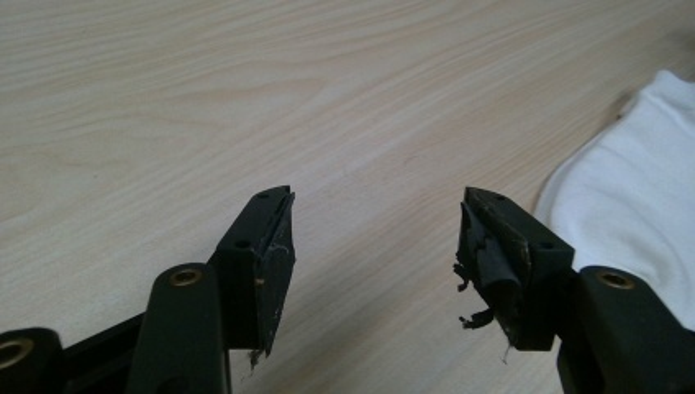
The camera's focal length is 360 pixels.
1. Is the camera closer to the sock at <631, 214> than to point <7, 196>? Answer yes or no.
No.
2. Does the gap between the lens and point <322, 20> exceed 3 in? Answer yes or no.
Yes.
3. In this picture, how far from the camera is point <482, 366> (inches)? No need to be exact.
Point <482, 366> sits about 5 in away.
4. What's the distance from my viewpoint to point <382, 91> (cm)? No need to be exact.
18 cm from the camera.
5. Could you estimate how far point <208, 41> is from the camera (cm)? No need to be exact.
I'd say 18 cm.
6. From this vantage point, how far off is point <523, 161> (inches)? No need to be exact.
7 in from the camera.
